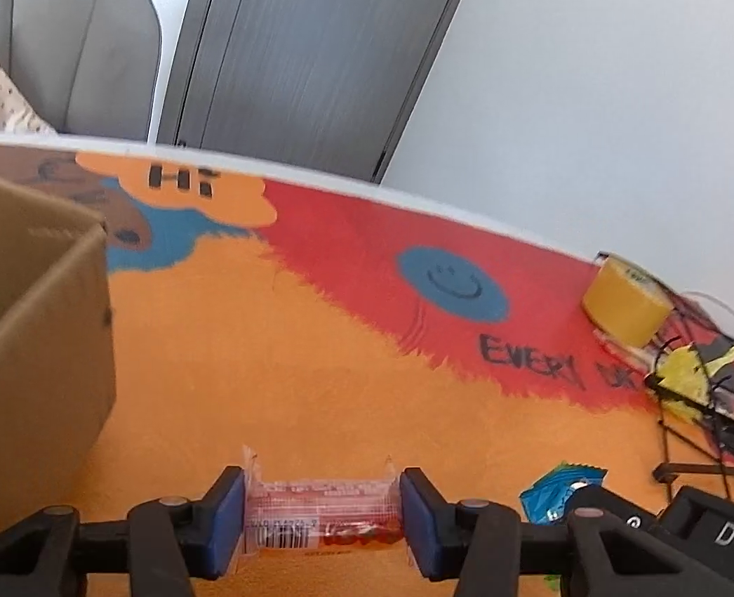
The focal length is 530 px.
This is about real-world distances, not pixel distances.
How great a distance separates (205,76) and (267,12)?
0.31 metres

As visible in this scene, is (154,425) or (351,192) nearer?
(154,425)

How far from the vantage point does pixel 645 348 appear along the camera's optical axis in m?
0.44

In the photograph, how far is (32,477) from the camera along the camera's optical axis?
0.11 meters

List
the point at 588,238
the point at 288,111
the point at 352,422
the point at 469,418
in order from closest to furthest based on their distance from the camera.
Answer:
the point at 352,422 → the point at 469,418 → the point at 588,238 → the point at 288,111

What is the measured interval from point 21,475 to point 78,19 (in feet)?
2.63

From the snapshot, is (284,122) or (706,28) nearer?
(706,28)

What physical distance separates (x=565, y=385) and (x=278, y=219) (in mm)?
234

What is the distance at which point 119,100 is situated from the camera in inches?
27.79

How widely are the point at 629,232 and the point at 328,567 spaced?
0.92m

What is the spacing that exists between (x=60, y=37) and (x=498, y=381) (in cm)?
78.1

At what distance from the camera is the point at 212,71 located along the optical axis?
161.5 cm

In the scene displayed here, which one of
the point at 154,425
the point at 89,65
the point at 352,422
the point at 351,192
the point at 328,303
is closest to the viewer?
the point at 154,425

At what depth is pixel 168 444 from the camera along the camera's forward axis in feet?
0.64

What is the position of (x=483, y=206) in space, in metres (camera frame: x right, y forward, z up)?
(0.317, 1.382, 0.251)

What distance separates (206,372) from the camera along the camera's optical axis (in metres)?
0.23

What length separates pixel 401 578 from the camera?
0.19 metres

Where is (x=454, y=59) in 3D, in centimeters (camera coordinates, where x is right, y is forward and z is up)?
(30.2, 161.7, 80.7)

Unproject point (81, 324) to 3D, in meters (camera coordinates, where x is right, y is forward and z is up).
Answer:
(-0.076, 0.125, -0.005)

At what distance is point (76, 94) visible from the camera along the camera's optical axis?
68.8cm

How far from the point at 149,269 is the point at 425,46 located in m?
1.75

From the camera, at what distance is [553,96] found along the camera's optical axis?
3.783 ft
